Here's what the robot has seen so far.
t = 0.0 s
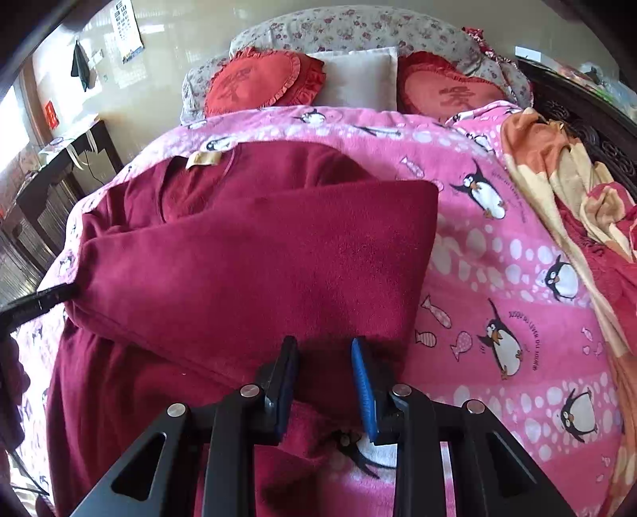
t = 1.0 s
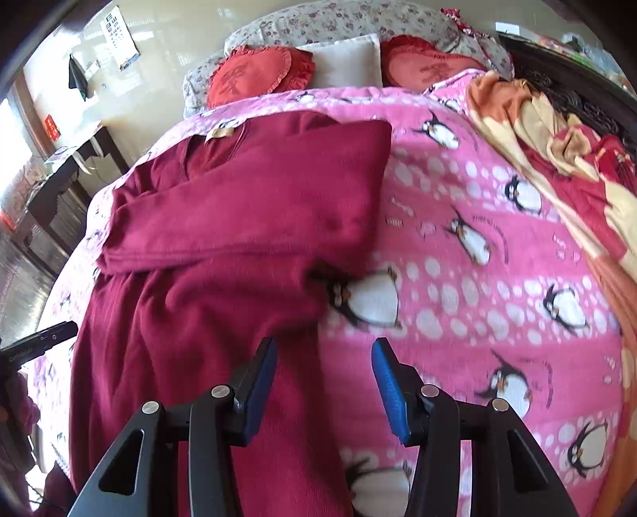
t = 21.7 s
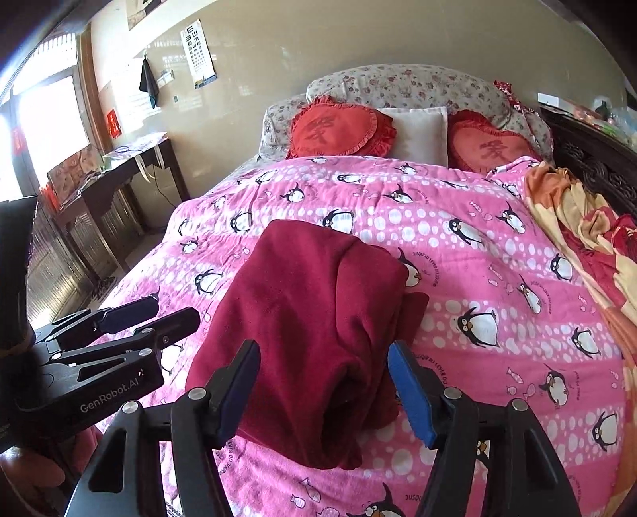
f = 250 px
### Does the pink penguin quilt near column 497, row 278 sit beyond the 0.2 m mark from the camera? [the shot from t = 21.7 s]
yes

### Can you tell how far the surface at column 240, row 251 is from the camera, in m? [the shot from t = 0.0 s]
about 0.149 m

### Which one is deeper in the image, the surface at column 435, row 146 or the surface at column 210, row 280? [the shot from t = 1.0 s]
the surface at column 435, row 146

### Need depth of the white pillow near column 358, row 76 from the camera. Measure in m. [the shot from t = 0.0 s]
about 0.484 m

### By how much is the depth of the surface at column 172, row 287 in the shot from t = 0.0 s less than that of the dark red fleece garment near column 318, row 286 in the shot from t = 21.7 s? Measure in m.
0.081 m

